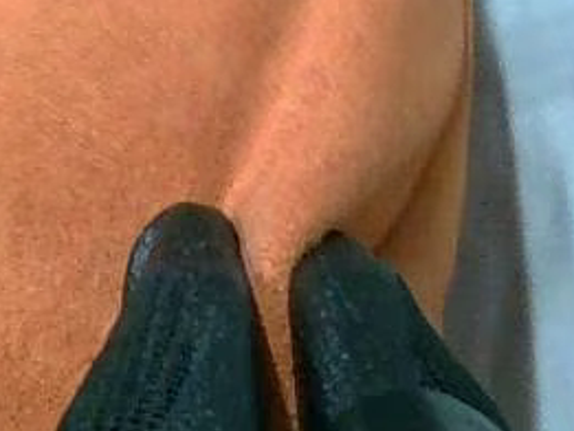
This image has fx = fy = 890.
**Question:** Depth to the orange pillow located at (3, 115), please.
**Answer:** The depth is 117 mm.

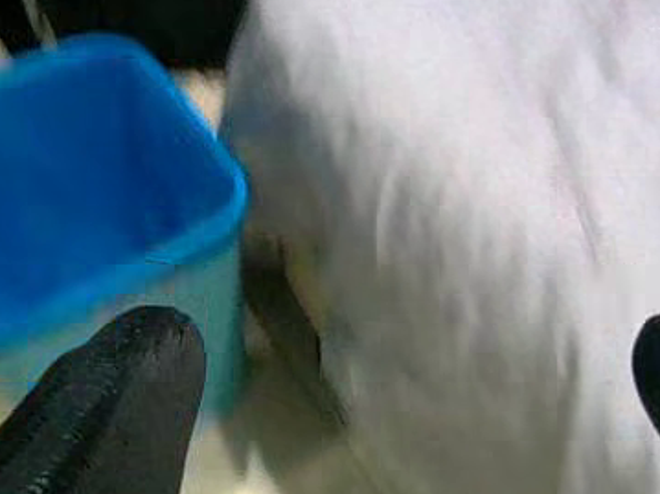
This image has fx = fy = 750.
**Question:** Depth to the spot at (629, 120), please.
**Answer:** The depth is 405 mm.

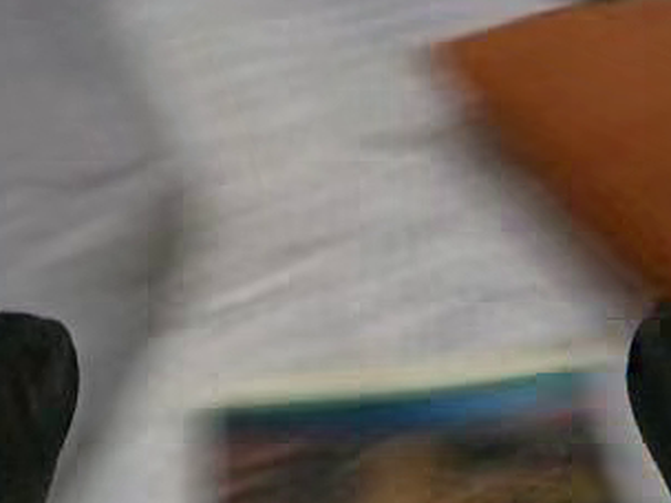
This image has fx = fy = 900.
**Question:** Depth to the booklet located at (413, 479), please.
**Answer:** The depth is 407 mm.

